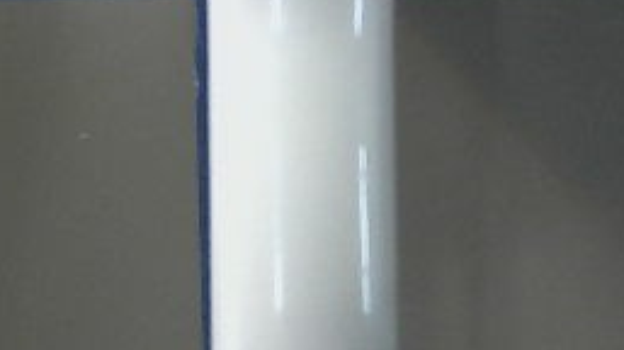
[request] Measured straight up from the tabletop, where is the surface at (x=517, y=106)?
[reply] 0.0 centimeters.
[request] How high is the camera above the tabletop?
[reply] 19.2 centimeters.
